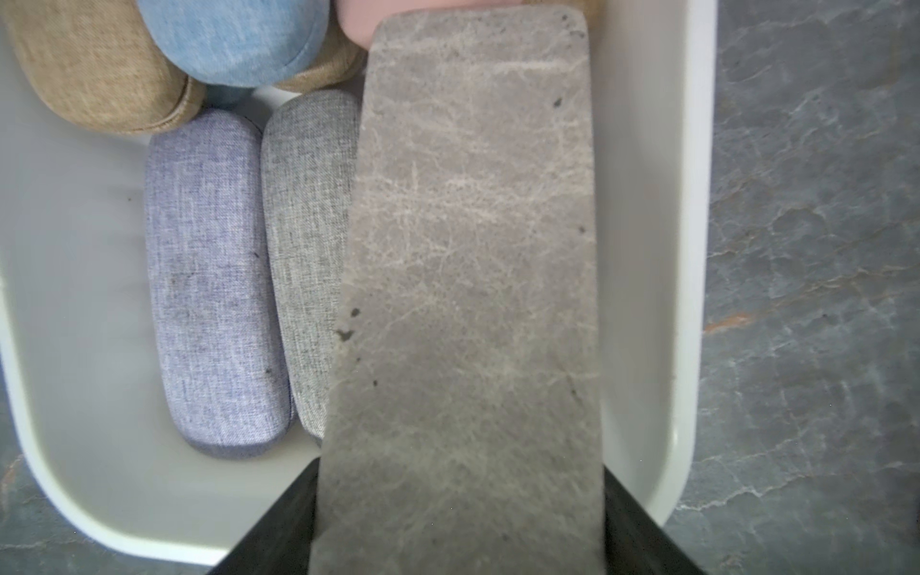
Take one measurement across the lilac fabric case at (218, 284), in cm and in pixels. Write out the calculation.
True size: about 5.7 cm
Opposite edges: (151, 292), (270, 278)
Size in pixels = sqrt((270 - 151)^2 + (292 - 278)^2) = 120 px
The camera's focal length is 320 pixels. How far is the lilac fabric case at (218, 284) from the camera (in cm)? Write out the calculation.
Depth = focal length * true size / size in pixels = 320 * 5.7 / 120 = 15.2 cm
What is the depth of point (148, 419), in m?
0.16
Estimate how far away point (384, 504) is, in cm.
6.8
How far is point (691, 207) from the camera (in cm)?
8.8
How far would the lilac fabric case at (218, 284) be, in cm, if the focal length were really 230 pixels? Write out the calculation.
Depth = focal length * true size / size in pixels = 230 * 5.7 / 120 = 10.9 cm
